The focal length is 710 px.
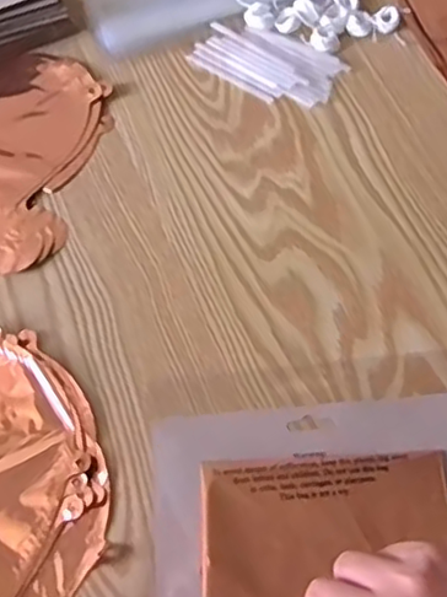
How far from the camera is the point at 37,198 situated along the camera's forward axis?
0.526 meters

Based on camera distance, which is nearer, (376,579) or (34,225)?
(376,579)

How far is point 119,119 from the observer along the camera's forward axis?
1.818ft

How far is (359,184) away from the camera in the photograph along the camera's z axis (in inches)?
20.33

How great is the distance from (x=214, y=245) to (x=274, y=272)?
0.047m

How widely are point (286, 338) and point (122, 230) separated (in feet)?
0.467

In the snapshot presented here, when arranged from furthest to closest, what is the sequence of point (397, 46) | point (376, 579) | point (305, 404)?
1. point (397, 46)
2. point (305, 404)
3. point (376, 579)

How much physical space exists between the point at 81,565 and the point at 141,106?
0.336 meters

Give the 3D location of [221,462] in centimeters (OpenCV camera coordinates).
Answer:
(-0.1, 9.9, 42.4)

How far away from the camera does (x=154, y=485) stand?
42.5cm

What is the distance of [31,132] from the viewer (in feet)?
1.804

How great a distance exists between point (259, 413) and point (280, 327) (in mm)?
61

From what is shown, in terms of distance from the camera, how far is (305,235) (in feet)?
1.637

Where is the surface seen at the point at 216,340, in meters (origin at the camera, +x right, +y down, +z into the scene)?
(-0.004, 0.028, 0.468)

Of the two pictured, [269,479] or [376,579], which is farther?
[269,479]

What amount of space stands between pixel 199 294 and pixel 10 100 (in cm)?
22.3

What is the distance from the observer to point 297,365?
1.496 ft

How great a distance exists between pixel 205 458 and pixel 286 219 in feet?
0.591

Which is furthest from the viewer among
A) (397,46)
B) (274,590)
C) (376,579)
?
(397,46)

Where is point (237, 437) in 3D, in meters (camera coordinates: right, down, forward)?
(0.009, 0.086, 0.435)

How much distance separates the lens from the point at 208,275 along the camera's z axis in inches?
19.28

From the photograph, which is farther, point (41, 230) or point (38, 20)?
point (38, 20)

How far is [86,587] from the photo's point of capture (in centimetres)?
40.5
